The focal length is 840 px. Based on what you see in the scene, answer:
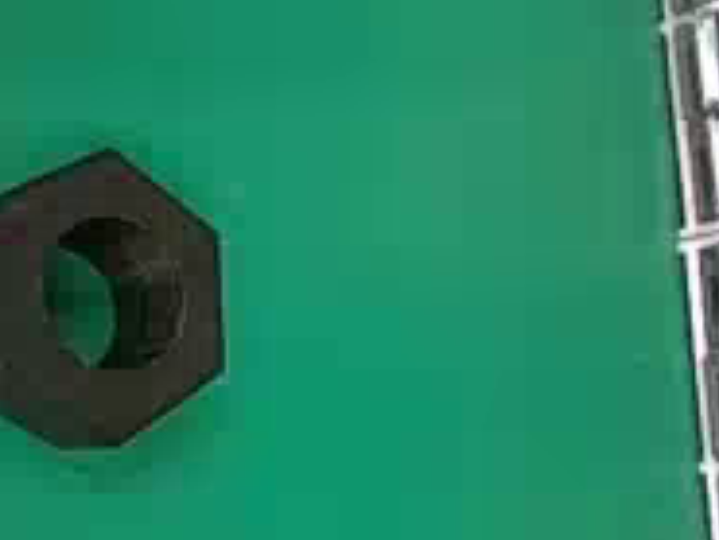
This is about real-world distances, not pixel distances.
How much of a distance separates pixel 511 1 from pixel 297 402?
0.994ft

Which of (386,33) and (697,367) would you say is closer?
(386,33)

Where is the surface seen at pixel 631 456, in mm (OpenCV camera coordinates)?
(176, 123, 553)

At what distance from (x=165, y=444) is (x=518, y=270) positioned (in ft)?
0.835

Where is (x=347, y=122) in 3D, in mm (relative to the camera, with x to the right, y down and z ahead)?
(-7, -72, 425)

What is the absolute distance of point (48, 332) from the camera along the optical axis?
0.246 m

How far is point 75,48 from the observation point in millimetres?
333

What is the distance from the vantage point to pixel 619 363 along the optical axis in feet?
1.839

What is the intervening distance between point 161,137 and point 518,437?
26.1cm

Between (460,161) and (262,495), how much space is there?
22.5 cm

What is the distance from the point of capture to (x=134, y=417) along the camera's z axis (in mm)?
259

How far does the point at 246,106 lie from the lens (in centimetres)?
38.3

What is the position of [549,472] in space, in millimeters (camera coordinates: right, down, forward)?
(111, 119, 493)

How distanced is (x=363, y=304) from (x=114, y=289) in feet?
0.446

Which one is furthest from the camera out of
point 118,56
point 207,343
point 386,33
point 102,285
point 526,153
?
point 526,153

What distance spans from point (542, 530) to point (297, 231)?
0.758ft

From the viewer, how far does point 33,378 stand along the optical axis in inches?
9.46

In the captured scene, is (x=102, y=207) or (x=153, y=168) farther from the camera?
(x=153, y=168)

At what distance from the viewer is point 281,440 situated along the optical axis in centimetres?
36.3

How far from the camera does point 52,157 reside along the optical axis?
317 millimetres

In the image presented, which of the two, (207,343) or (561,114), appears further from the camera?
(561,114)

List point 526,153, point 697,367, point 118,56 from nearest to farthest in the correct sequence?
point 118,56, point 526,153, point 697,367

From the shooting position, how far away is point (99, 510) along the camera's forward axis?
0.989ft
